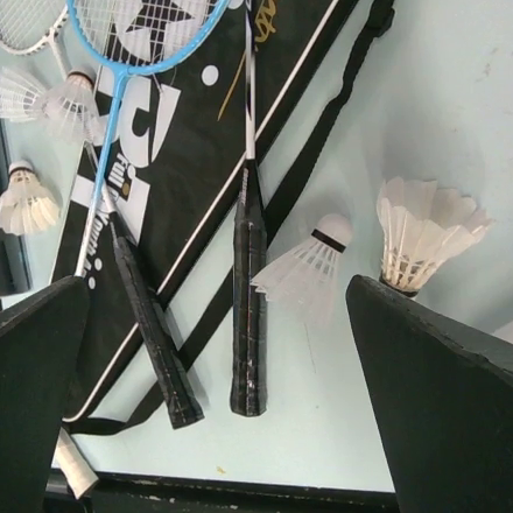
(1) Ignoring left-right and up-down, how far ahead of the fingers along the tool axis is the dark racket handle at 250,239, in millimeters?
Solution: 140 millimeters
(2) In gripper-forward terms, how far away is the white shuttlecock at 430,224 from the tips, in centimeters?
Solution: 8.2 centimeters
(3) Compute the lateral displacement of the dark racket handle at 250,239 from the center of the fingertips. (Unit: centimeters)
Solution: right: 2.5 centimeters
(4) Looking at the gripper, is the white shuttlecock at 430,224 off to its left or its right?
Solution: right
